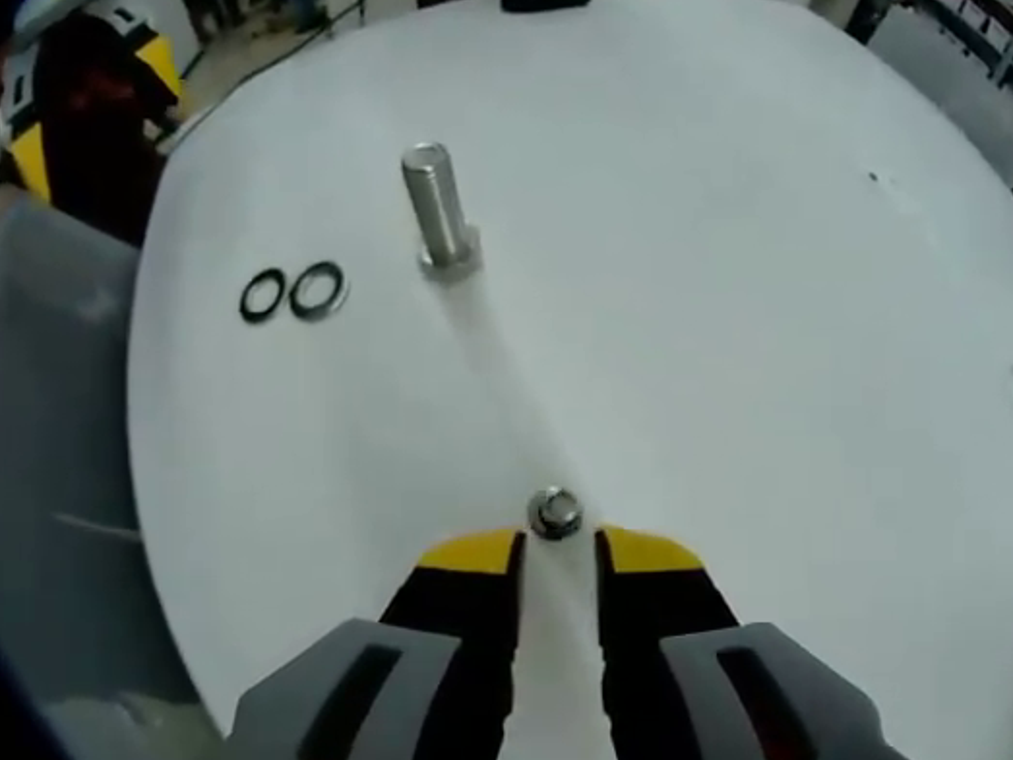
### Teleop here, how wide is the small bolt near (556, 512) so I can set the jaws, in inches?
About 0.8in.

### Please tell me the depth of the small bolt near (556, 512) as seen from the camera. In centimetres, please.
About 14.5cm.

